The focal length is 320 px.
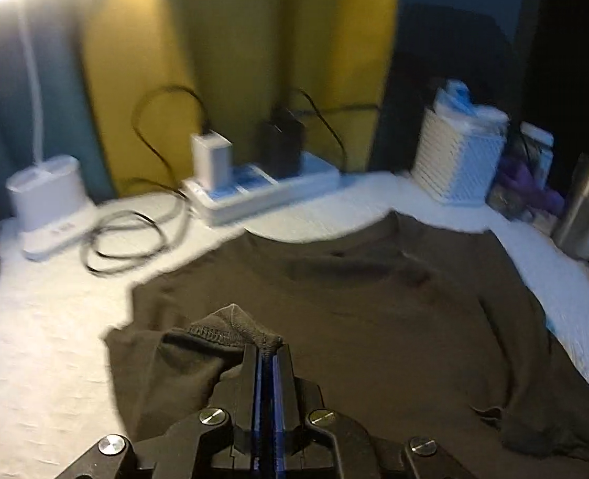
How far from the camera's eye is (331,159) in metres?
0.45

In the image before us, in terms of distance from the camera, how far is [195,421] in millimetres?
68

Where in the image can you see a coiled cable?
(128, 240)

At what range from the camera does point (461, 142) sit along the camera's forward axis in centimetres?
36.8

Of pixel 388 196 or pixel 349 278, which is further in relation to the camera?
pixel 388 196

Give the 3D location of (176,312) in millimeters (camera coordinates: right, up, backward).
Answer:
(-92, -56, -237)

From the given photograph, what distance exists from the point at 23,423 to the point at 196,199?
0.28 meters

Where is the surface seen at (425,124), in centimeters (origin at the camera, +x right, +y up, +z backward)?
(19.2, 17.1, -42.6)

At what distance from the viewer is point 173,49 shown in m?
0.26

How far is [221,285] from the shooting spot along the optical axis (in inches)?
10.60

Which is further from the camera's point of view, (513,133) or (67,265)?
(513,133)

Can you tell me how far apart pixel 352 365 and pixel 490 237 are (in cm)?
23.5

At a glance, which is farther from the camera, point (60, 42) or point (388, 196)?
point (388, 196)

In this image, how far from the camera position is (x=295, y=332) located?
240 mm

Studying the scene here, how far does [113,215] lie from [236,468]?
1.171 ft

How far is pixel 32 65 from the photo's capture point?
0.689ft

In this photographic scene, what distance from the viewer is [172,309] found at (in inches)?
9.40

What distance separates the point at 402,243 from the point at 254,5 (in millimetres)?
308
